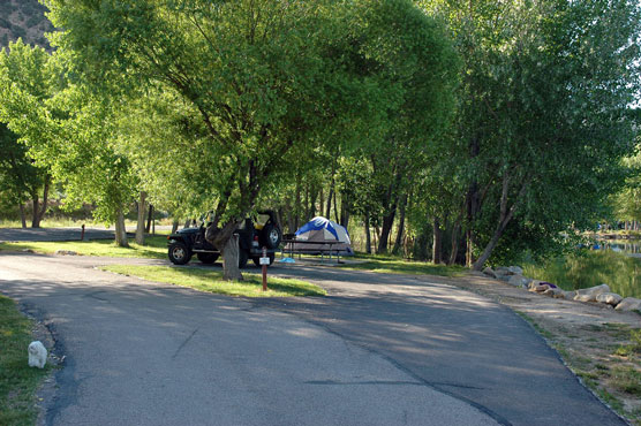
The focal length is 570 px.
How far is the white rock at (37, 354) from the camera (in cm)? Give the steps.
Opposite edges: (37, 340), (38, 368)
True span ≈ 33.6 cm
Span in the image = √((38 - 37)² + (368 - 340)²) = 28 px
Depth = focal length · true span / span in the image = 570 · 33.6 / 28 = 684.0 cm
